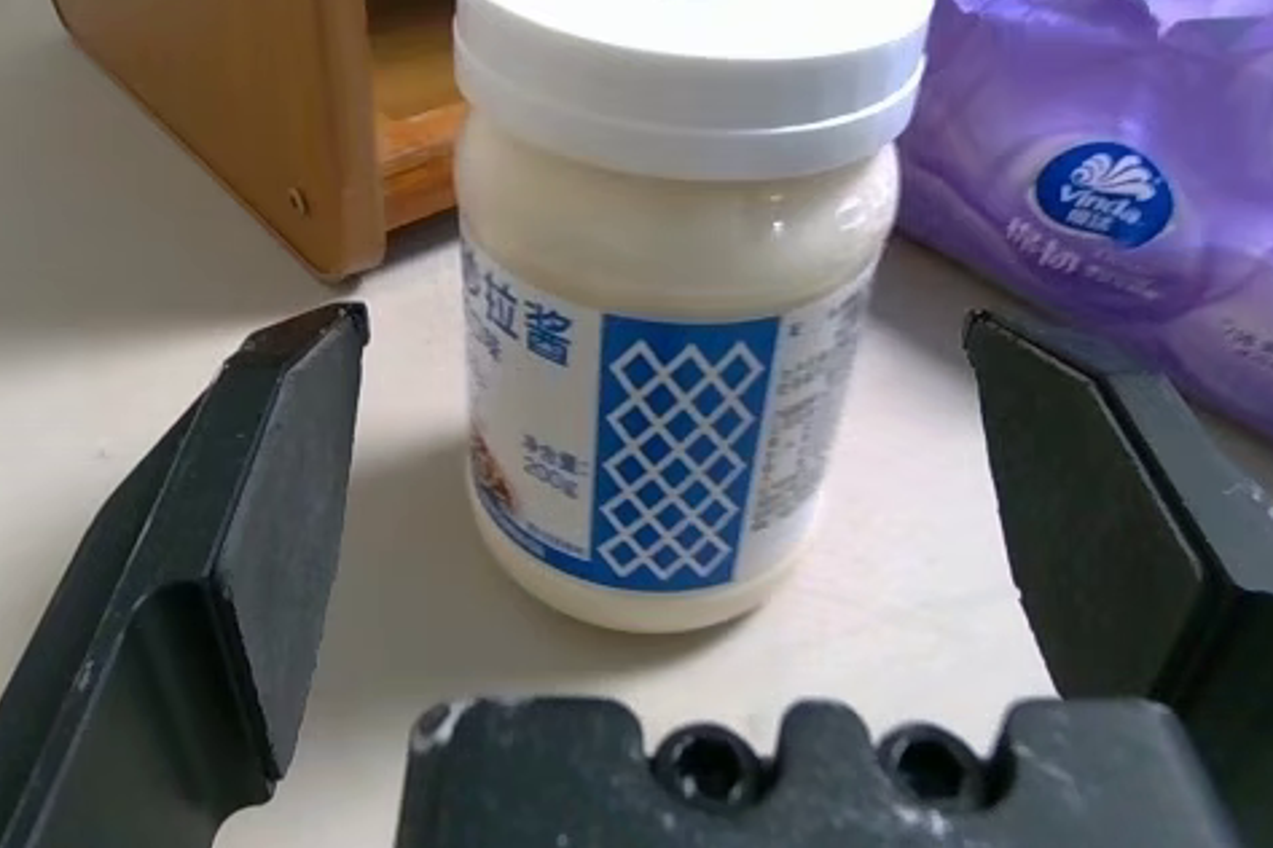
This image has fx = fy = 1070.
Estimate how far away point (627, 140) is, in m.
0.11
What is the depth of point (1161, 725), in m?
0.06
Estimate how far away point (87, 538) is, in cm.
7.1
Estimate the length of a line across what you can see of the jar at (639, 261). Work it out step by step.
Physical size ≈ 5.1 cm
Edges: (463, 261), (874, 261)
Apparent size = 874 - 463 = 411 px
